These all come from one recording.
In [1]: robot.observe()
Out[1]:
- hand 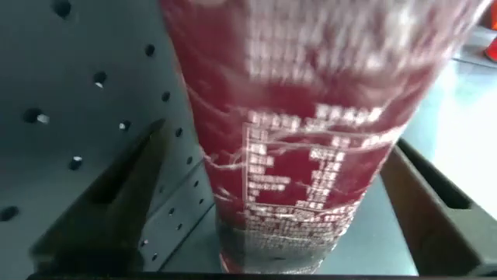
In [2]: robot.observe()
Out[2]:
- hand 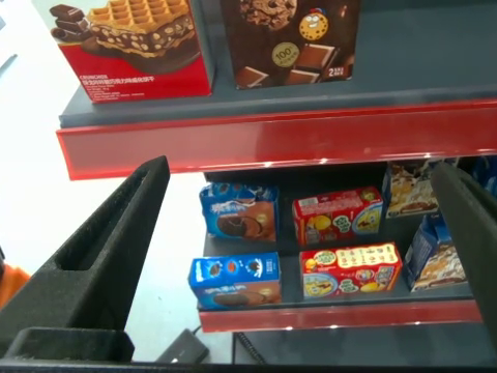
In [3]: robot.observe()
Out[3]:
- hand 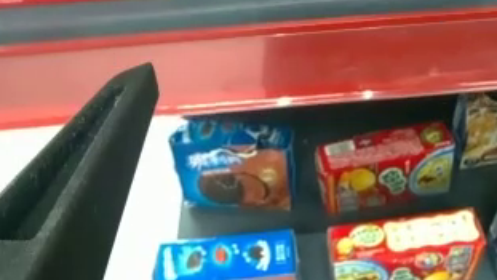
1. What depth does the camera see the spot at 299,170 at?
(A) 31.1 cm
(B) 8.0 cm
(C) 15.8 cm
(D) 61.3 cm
(D) 61.3 cm
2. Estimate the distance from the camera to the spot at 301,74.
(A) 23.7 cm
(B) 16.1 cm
(A) 23.7 cm
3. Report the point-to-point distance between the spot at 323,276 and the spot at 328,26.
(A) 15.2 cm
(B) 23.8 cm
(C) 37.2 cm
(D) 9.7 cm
(C) 37.2 cm
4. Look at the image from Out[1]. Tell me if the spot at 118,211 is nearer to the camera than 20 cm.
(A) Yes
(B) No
(A) Yes
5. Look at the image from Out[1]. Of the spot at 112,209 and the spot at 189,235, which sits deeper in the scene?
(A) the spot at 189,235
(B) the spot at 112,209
(A) the spot at 189,235
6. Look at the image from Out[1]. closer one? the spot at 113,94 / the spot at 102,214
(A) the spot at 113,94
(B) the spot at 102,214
(B) the spot at 102,214
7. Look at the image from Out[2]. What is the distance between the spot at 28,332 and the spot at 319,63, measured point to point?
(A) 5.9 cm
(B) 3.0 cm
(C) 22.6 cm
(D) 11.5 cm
(C) 22.6 cm
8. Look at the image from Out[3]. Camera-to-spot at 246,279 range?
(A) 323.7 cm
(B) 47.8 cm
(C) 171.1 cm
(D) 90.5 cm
(B) 47.8 cm
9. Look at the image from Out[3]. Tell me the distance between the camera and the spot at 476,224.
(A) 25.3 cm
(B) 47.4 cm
(B) 47.4 cm
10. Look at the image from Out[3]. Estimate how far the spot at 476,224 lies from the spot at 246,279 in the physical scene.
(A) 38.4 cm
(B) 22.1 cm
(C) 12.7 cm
(B) 22.1 cm
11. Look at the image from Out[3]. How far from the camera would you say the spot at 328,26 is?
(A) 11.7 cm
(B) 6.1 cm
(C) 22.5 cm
(C) 22.5 cm
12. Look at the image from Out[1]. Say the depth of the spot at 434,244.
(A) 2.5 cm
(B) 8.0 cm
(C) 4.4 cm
(B) 8.0 cm
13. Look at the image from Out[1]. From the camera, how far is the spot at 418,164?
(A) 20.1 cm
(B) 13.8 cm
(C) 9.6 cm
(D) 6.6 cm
(C) 9.6 cm
